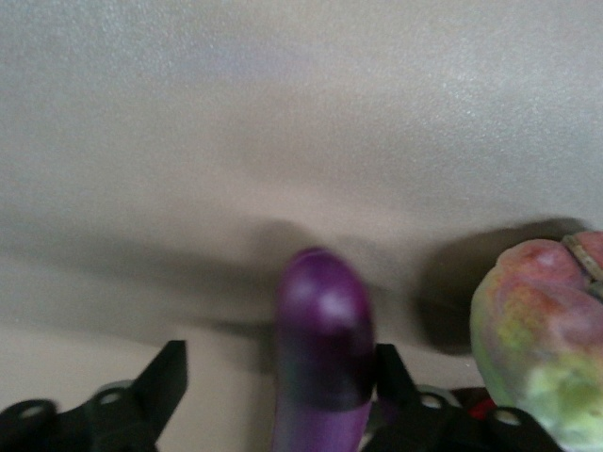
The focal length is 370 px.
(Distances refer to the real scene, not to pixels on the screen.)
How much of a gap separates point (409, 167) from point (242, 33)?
0.074 m

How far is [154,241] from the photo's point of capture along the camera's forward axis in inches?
5.81

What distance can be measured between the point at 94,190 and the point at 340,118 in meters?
0.097

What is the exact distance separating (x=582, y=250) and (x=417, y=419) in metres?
0.084

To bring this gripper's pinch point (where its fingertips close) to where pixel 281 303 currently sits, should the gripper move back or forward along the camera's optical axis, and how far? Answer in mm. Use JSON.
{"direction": "back", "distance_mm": 34}

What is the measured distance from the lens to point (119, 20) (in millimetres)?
118

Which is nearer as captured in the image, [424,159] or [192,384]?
[424,159]

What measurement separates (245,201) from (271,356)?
0.250 feet

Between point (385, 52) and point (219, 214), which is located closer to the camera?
point (385, 52)

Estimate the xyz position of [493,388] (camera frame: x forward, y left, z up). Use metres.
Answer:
(0.125, -0.065, -0.055)

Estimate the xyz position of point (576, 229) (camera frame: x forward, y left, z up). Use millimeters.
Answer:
(146, -109, 0)

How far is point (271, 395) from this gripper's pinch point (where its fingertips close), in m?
0.026

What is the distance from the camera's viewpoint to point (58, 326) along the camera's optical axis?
0.164 meters

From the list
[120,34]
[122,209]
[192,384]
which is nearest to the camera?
[120,34]

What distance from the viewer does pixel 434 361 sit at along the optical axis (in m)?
0.171

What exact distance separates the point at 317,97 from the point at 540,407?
120mm

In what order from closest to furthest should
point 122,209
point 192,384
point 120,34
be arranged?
1. point 120,34
2. point 122,209
3. point 192,384

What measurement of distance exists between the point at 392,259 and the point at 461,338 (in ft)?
0.177

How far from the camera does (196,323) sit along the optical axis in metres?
0.163

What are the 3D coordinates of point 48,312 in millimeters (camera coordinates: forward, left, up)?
(161, 114, -36)

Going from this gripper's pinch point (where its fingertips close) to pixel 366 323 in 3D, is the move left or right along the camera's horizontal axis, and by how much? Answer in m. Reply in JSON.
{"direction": "right", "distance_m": 0.032}

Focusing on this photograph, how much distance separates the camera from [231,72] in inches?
4.87

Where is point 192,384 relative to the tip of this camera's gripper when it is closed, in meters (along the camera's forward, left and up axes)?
(0.013, 0.044, -0.013)

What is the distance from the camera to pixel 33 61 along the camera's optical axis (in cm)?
12.2

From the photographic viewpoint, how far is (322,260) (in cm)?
12.8

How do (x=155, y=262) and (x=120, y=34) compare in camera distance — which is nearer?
(x=120, y=34)

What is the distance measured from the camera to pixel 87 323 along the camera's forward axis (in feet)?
0.535
